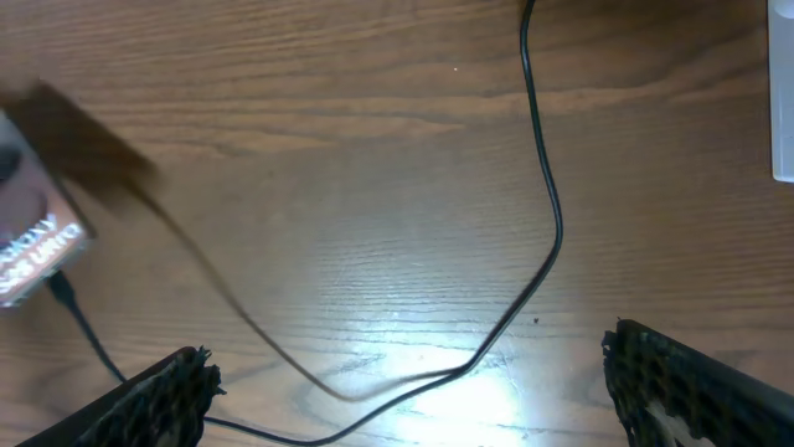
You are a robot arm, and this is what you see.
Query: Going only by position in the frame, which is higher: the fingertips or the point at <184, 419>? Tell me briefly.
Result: The fingertips are higher in the frame.
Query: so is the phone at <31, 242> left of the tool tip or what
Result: Yes.
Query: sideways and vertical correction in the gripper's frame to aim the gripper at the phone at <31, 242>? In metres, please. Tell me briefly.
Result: Shift 0.266 m to the left and 0.064 m down.
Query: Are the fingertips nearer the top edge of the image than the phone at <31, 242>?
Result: No.
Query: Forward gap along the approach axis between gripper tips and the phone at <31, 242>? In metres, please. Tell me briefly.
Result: Roughly 0.186 m.
